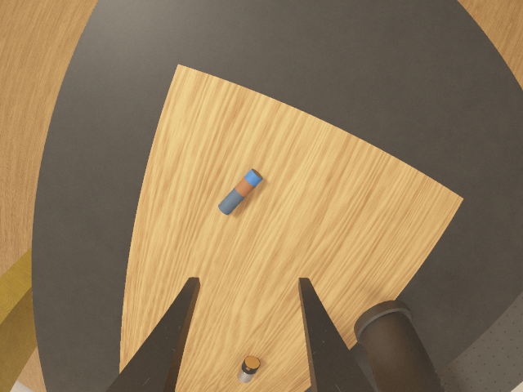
How far does the hand need to go straight ahead to be even with the battery near (241, 191)?
approximately 10.3 centimeters

How far must I translate sideways so my jaws align with the battery near (241, 191)?
1.2 centimeters left

Is it an upward or downward move in the gripper's image to point at the battery near (241, 191)?
up

